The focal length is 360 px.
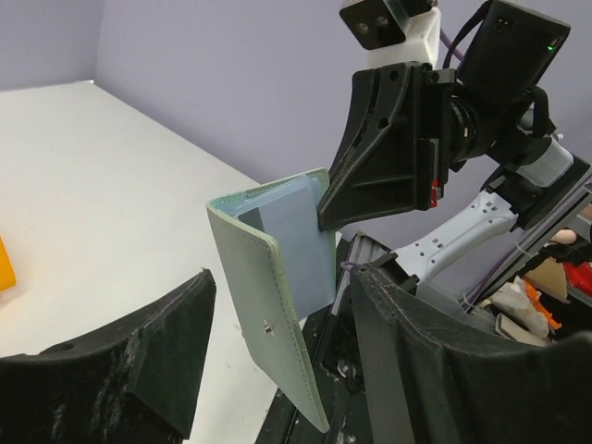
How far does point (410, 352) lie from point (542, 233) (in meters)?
0.785

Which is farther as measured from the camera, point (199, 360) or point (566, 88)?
point (566, 88)

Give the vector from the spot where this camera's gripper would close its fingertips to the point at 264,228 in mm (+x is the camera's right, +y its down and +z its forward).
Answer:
(-13, -18, 58)

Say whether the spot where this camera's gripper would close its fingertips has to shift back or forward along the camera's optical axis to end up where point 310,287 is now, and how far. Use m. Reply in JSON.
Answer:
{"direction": "forward", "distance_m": 0.086}

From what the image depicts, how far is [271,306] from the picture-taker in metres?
0.175

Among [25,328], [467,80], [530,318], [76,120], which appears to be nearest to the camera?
[467,80]

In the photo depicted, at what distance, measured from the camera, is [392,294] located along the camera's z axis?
0.105m

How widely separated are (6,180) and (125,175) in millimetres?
172

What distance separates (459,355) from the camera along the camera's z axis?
0.054 metres

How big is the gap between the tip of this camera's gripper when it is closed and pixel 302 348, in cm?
4.3

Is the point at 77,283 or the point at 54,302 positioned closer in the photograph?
the point at 54,302

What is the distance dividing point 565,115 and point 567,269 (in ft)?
2.707

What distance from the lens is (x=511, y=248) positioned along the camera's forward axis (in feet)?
2.466

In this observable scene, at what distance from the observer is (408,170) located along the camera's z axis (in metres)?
0.253

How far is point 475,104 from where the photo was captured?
0.287 m

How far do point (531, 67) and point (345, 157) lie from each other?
0.154m

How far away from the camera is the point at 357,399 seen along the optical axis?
50.2 cm

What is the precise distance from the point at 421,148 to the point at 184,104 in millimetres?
727

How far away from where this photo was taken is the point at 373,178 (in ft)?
0.811

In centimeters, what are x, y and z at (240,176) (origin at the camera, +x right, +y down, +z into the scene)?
(-13.1, -11.5, 82.9)

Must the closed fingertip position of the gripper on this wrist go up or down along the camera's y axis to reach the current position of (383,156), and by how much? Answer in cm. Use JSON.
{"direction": "up", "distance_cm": 6.6}

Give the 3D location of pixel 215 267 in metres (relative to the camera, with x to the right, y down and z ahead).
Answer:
(-0.131, 0.066, 0.576)

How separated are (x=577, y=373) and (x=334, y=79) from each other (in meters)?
0.753

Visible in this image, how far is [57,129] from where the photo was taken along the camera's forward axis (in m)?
0.663

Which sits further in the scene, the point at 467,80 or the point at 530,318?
the point at 530,318

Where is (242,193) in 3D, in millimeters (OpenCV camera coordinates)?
(-30, -18, 198)

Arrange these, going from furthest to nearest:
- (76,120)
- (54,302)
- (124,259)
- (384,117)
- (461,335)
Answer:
(76,120) → (124,259) → (54,302) → (384,117) → (461,335)
